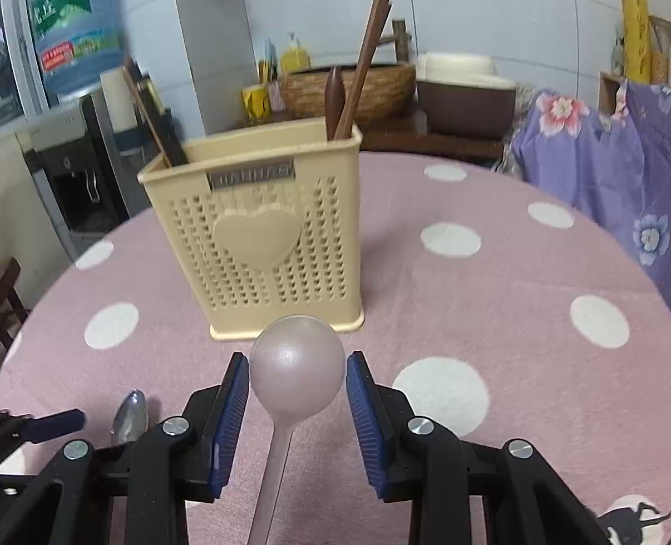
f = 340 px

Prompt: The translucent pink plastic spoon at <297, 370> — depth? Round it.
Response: 12 cm.

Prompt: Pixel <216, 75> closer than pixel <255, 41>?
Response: Yep.

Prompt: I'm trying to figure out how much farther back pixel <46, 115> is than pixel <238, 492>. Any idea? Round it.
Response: 45 cm.

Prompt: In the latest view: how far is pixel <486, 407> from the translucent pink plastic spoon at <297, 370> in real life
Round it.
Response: 16 cm.

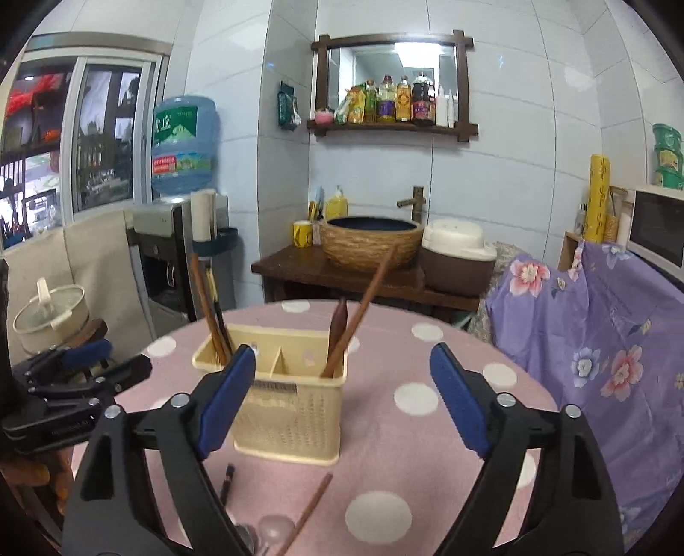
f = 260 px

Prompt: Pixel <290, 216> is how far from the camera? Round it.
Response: 115 cm.

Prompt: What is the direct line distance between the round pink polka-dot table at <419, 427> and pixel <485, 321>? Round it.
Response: 50 cm.

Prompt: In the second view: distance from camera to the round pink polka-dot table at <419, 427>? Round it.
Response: 31 cm.

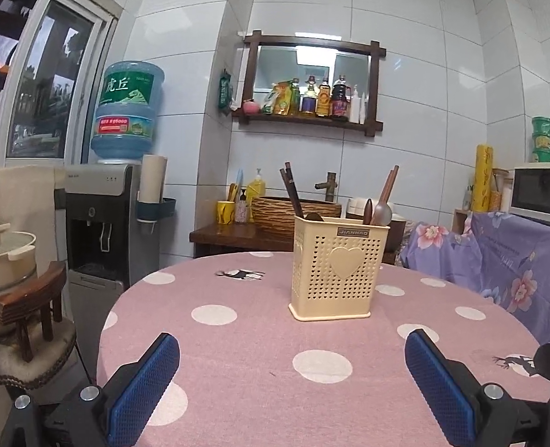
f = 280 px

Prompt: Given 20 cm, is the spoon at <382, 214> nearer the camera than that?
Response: Nope.

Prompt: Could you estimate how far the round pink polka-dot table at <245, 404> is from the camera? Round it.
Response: 22 cm.

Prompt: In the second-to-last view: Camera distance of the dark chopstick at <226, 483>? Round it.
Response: 21 cm.

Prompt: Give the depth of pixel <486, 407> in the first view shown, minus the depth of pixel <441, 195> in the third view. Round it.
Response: -117 cm.

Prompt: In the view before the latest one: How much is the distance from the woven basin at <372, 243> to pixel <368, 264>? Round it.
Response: 7 cm.

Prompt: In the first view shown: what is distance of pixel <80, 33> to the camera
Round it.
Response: 54 cm.

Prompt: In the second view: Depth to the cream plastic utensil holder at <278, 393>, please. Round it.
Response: 21 cm.

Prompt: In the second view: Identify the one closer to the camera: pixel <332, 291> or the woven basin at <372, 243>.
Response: The woven basin at <372, 243>.

